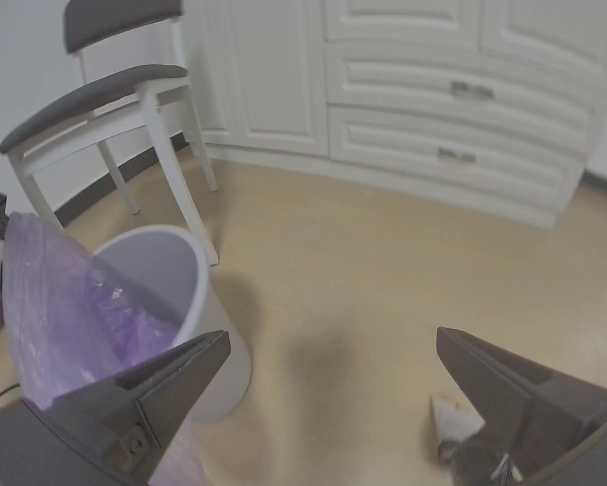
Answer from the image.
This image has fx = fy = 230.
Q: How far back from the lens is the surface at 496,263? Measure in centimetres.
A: It's roughly 44.6 cm from the lens.
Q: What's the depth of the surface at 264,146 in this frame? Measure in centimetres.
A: Roughly 82.6 cm from the viewpoint.
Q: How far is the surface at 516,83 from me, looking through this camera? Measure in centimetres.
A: It's 30.6 cm away.
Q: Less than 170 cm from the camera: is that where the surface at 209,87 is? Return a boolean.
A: true
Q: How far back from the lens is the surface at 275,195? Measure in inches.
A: I'd estimate 29.4 in.
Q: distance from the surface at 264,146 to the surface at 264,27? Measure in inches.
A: About 16.6 in.
